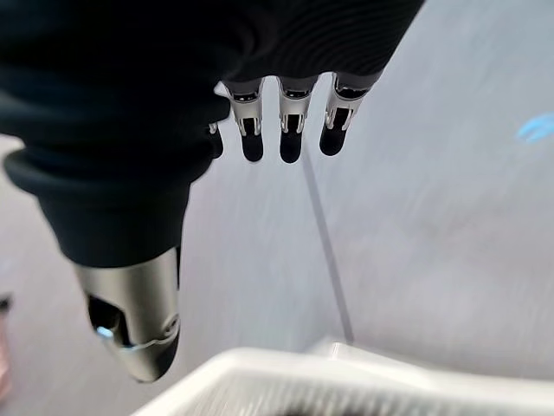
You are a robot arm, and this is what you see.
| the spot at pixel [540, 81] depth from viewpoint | 12 inches |
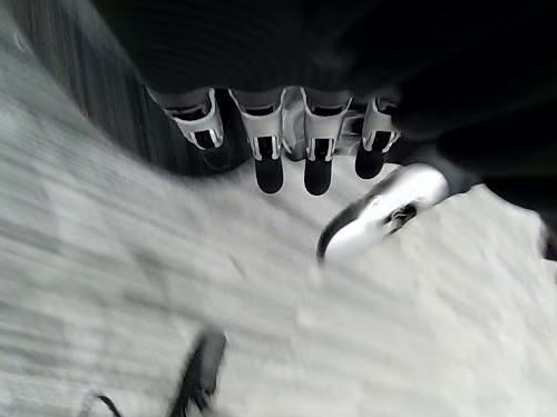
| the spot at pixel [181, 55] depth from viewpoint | 3 inches |
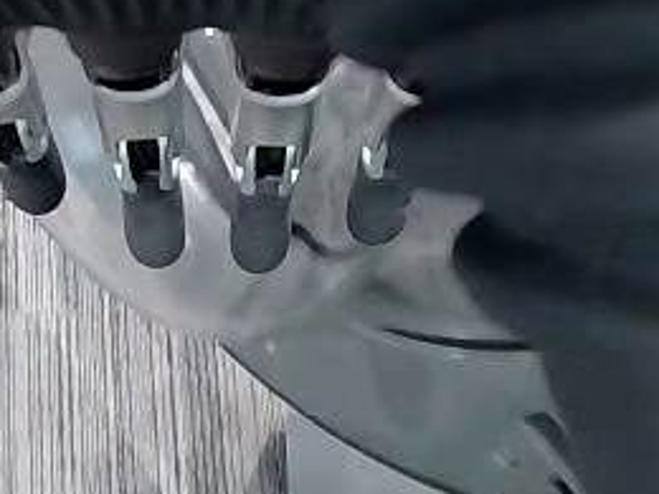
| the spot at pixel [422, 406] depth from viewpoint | 11 inches |
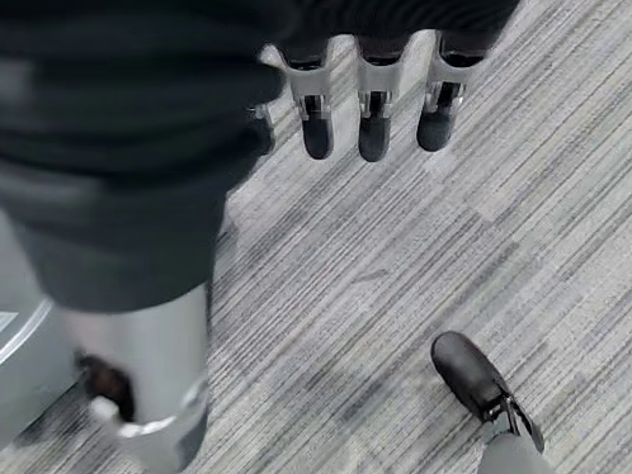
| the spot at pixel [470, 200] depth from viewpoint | 24 inches |
